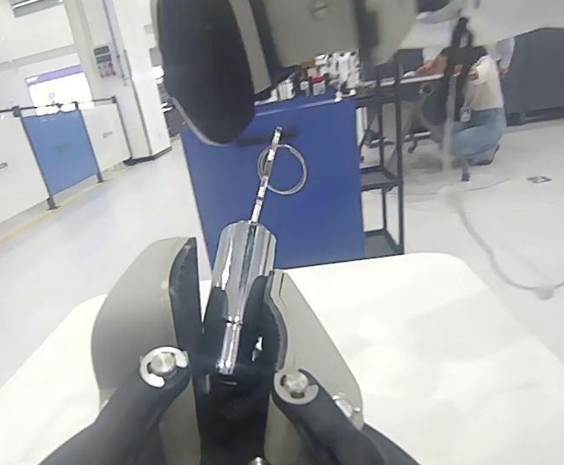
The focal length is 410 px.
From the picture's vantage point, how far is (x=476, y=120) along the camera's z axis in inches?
128.81

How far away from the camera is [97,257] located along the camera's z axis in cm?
260.8

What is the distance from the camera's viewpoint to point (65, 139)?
449.3 centimetres

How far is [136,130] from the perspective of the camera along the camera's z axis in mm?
5957

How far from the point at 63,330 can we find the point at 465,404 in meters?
0.517

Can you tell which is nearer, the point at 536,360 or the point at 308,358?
the point at 308,358

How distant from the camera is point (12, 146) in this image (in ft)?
11.947

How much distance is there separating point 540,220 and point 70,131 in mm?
4571

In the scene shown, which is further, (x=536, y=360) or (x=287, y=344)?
(x=536, y=360)

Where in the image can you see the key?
[263, 186]

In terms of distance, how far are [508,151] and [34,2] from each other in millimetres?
6075

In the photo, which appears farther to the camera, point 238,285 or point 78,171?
point 78,171

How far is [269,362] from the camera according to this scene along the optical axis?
10.9cm

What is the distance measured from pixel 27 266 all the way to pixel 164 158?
382.6 cm

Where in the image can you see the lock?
(241, 251)

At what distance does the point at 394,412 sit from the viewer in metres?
0.345

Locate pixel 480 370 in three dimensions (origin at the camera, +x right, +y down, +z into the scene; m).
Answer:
(0.182, 0.126, 0.381)

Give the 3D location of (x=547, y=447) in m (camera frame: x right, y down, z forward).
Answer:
(0.193, 0.154, 0.295)

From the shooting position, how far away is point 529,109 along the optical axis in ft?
14.956
